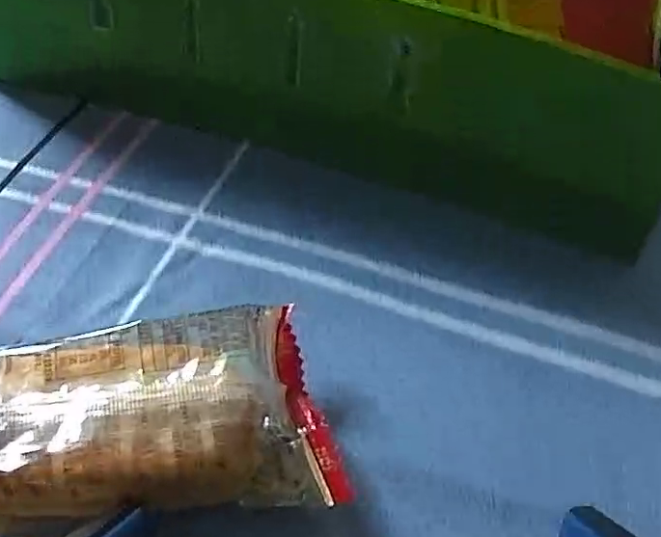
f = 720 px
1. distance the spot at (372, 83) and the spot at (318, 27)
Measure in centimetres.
Roughly 2.5 centimetres
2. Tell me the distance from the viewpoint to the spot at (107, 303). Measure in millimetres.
Roughly 200 millimetres
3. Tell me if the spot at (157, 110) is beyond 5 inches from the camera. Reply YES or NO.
YES
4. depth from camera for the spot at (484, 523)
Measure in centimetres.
Roughly 16.2 centimetres
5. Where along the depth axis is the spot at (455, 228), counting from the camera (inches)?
Roughly 9.2 inches
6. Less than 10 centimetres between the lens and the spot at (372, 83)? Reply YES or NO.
NO
